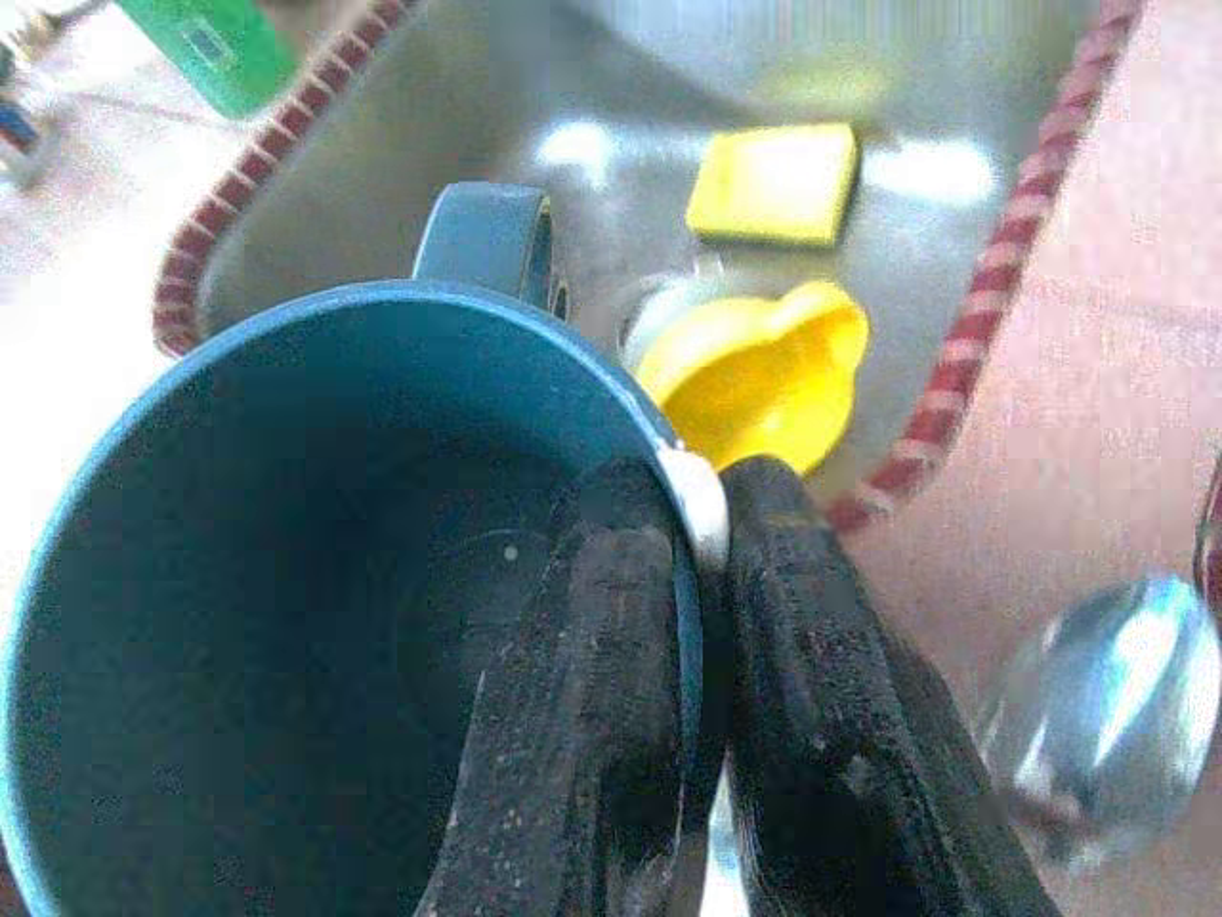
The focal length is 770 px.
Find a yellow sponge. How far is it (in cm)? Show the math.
Location: (774, 182)
Opposite edges: (698, 177), (854, 187)
Size in pixels = √((854 - 698)² + (187 - 177)²) = 156 px
Physical size ≈ 9.6 cm
Depth = focal length × physical size / size in pixels = 770 × 9.6 / 156 = 47.4 cm
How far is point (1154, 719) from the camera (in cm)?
15.4
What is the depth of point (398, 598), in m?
0.121
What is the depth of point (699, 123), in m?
0.498
